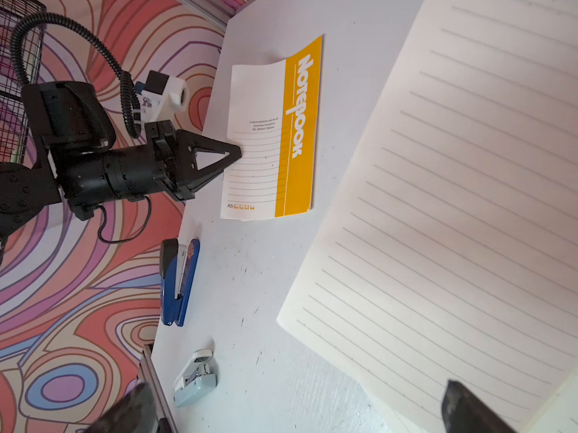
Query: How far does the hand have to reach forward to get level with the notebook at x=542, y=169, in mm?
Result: ~63 mm
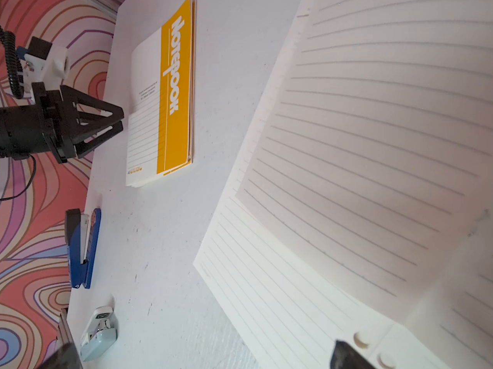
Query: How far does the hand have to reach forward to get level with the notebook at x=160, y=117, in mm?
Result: ~299 mm
